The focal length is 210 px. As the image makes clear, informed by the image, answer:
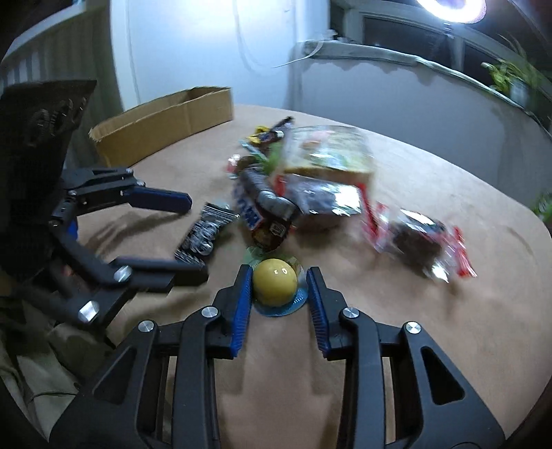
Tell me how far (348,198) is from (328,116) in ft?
2.43

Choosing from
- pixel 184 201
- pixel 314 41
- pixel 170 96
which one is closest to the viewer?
pixel 184 201

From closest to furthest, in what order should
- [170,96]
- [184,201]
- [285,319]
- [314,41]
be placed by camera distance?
[285,319] → [184,201] → [170,96] → [314,41]

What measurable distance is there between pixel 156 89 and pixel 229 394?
53.3 centimetres

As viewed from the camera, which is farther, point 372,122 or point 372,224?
point 372,122

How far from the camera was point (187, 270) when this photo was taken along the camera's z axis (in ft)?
0.33

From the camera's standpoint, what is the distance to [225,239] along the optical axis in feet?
0.50

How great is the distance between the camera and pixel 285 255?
142 millimetres

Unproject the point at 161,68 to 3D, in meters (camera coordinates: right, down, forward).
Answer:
(-0.260, -0.340, 0.336)

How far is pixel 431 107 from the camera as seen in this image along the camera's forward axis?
1.591 ft

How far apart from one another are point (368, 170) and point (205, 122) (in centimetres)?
28.7

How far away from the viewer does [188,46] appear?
1.155 ft

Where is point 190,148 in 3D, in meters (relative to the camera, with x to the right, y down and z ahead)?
(-0.125, -0.103, 0.280)

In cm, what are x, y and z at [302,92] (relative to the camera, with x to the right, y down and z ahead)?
(10.3, -51.1, 74.4)

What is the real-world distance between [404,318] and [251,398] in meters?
0.10

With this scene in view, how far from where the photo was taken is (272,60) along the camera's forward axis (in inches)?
23.16

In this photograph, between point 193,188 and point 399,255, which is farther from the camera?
point 193,188

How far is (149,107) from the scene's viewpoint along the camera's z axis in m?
0.35

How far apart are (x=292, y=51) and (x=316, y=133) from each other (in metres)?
0.71

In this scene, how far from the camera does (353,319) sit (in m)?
0.07

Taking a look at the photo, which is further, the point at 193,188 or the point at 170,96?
the point at 170,96

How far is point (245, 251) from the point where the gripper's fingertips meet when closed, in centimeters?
3.2

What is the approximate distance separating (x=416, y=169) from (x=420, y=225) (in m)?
0.16

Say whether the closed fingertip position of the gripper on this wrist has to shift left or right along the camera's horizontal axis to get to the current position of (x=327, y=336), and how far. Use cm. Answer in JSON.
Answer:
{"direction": "right", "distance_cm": 1.8}

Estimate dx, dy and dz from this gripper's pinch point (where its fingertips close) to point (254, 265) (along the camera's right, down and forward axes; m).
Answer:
(-0.016, -0.007, 0.005)

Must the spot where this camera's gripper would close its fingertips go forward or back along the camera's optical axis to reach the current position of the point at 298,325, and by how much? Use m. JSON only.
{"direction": "back", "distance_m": 0.023}

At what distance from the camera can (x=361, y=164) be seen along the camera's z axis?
16.9 cm
